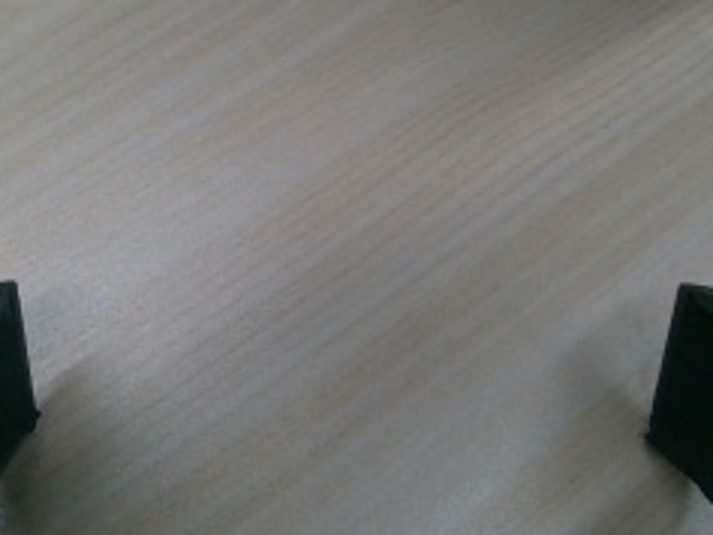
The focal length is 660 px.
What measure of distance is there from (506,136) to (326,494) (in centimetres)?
7.5

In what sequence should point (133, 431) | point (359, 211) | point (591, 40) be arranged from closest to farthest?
1. point (133, 431)
2. point (359, 211)
3. point (591, 40)

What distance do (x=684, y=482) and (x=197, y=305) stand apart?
0.262 feet

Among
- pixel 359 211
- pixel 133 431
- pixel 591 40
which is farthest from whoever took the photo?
pixel 591 40

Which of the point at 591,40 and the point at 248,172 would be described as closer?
the point at 248,172

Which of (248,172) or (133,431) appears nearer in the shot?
(133,431)

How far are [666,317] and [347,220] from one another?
0.056 metres

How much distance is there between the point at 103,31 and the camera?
0.133m

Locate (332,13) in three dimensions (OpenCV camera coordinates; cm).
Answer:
(-0.5, -5.4, 14.0)

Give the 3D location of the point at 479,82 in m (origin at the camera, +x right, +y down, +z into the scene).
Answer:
(0.024, -0.037, 0.135)

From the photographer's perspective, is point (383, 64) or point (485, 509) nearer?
point (485, 509)

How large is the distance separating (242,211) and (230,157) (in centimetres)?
1.2

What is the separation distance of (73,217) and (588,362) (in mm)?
91

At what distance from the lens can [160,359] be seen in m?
0.103

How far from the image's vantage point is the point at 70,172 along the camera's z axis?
0.117 meters

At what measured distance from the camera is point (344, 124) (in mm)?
127

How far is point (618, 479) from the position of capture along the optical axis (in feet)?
0.336

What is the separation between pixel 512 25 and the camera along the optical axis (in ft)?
0.468

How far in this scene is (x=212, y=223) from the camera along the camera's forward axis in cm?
11.5

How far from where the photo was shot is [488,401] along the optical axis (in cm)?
10.6

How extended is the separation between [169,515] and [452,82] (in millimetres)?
96

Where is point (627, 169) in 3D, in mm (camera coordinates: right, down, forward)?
(50, -18, 128)

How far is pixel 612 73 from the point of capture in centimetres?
13.9
